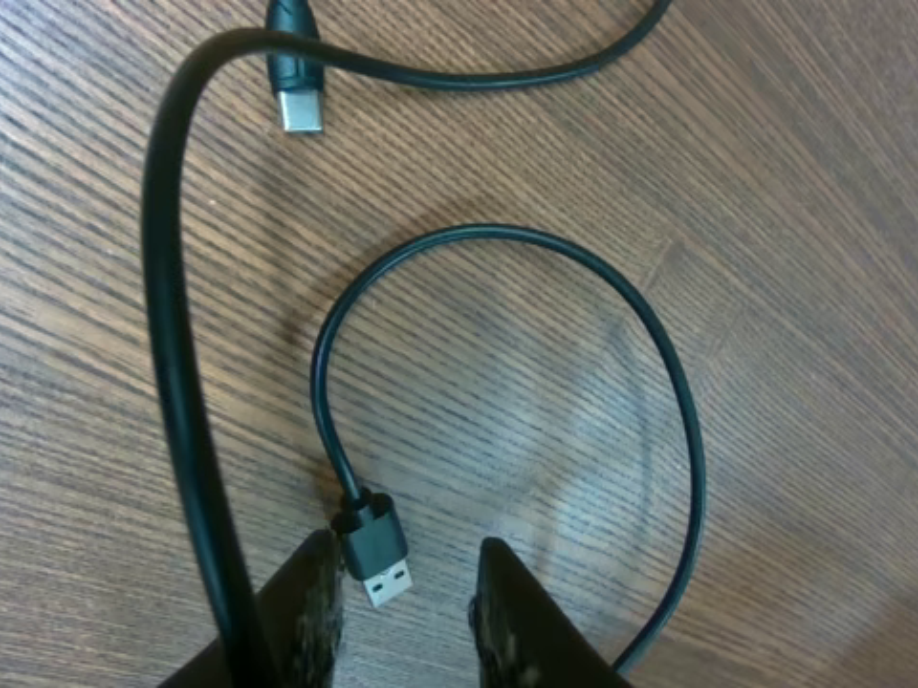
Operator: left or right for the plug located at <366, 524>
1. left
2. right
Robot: 1.
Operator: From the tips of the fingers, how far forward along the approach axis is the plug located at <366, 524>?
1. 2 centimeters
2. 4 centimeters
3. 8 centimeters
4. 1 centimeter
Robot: 2.
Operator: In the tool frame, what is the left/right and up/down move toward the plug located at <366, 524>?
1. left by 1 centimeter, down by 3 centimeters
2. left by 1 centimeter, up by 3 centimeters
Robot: 1.
